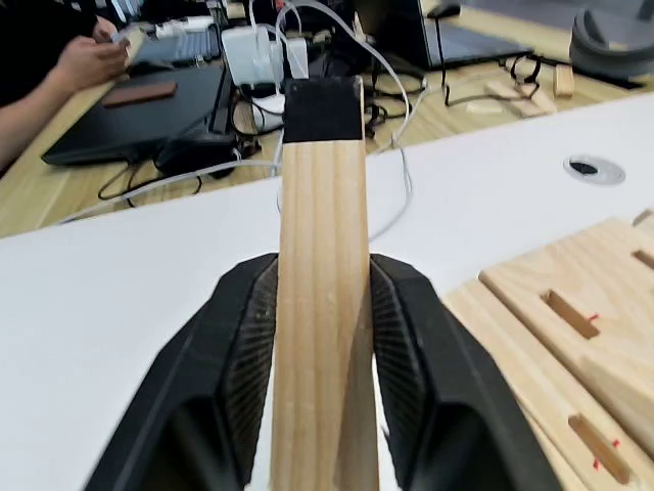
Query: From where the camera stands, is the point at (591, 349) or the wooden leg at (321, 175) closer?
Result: The wooden leg at (321, 175)
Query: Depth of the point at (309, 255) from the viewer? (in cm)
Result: About 9.8 centimeters
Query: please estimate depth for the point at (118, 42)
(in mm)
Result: About 709 millimeters
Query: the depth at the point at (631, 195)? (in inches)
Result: About 12.1 inches
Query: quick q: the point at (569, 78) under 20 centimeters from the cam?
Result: Nope
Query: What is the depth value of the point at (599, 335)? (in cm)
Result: About 18.5 centimeters
